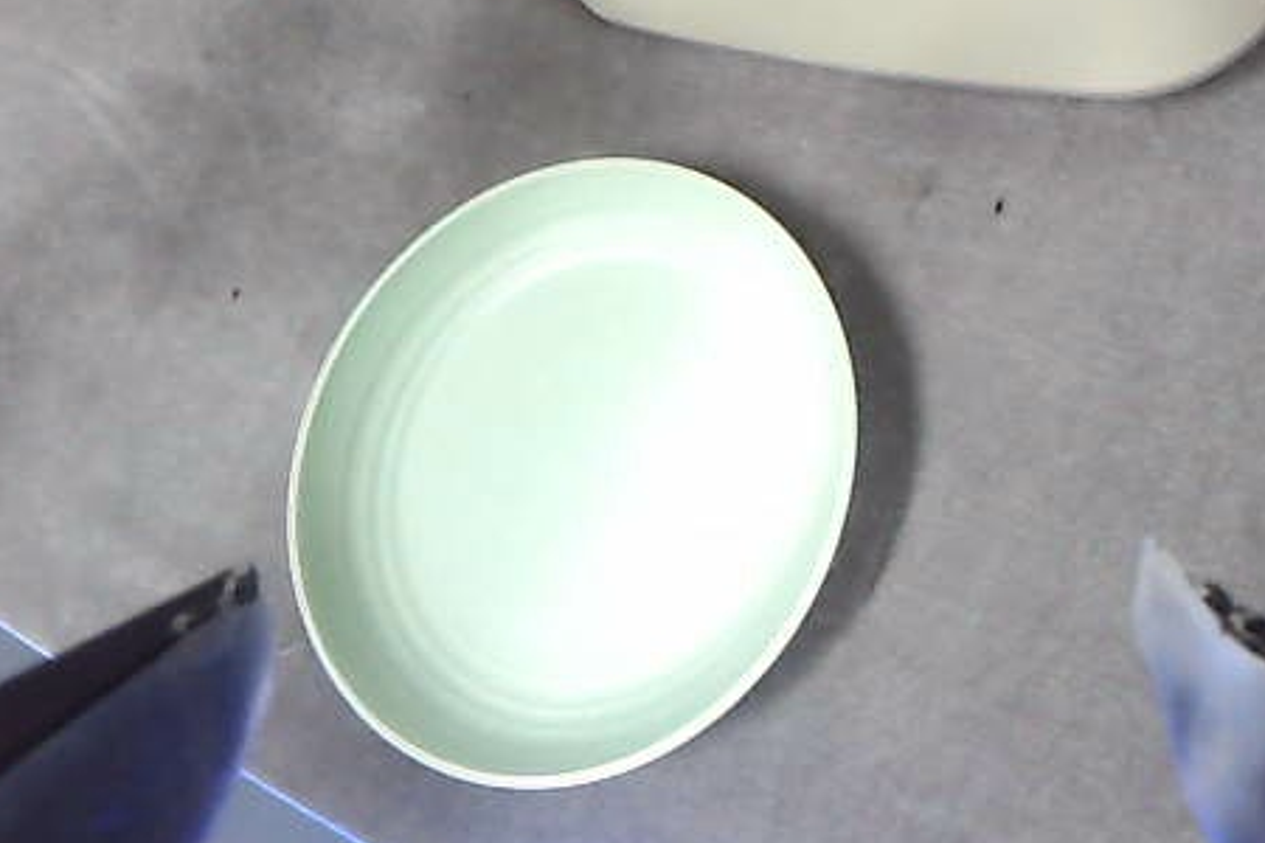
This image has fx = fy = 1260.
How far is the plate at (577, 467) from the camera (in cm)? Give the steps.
Physical size ≈ 19.8 cm
Edge pixels: (419, 759), (729, 185)
Size in pixels = √((729 − 419)² + (759 − 185)²) = 652 px
Depth = focal length × physical size / size in pixels = 1260 × 19.8 / 652 = 38.3 cm
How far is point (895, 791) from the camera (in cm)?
34.6
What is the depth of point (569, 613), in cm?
39.7
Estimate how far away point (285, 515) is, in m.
0.461
